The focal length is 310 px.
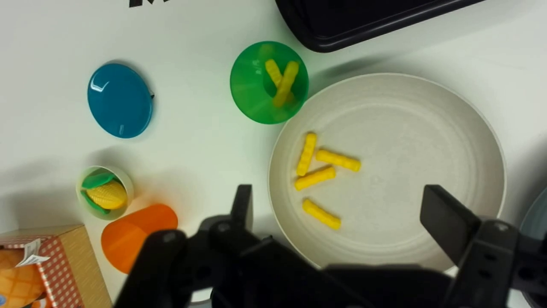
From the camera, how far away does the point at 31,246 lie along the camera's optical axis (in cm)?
41.9

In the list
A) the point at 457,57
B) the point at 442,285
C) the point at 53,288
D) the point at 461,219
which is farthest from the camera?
the point at 53,288

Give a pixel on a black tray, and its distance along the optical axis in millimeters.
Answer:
(375, 31), 314 millimeters

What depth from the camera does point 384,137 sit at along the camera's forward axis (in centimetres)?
36.3

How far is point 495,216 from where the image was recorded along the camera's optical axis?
13.36 inches

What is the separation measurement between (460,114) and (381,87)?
0.087 metres

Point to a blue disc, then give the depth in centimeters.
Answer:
(121,100), 41.9 centimeters

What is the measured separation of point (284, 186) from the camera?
0.390 metres

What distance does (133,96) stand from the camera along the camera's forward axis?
41.3 cm

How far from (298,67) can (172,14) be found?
18.2 centimetres

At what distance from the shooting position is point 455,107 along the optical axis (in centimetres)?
32.9

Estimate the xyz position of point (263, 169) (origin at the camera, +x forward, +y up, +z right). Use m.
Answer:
(0.411, -0.018, -0.015)

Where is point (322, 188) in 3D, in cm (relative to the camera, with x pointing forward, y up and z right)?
(39.4, -4.2, 6.0)

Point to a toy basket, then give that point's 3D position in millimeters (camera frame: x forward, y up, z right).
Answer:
(72, 269), at (465, -170, -300)

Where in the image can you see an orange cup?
(139, 235)

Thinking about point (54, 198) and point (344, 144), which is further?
point (54, 198)

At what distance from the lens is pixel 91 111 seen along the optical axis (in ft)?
1.414

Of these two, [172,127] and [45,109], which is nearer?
[172,127]

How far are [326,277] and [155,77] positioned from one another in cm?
38.8

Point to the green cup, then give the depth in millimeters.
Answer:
(252, 100), 343 millimeters

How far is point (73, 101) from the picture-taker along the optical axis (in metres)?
0.442

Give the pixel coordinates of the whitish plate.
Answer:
(461, 128)

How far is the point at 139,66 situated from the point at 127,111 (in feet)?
0.199
